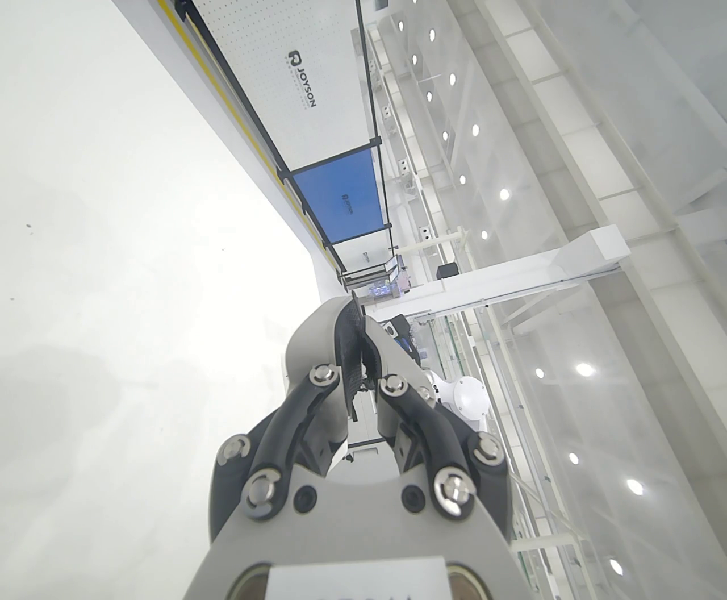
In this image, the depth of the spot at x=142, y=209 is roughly twenty-four centimetres.
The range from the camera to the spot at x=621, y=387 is three hundred thirteen centimetres.
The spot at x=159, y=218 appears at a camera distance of twenty-six centimetres.
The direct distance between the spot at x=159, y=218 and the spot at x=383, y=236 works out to three hundred seventy-four centimetres.
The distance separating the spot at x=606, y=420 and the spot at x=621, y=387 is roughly fifty-six centimetres.
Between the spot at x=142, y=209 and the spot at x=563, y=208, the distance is four hundred seventy centimetres.
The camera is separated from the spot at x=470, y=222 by four hundred ninety-seven centimetres.
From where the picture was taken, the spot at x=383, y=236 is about three hundred seventy-nine centimetres away.
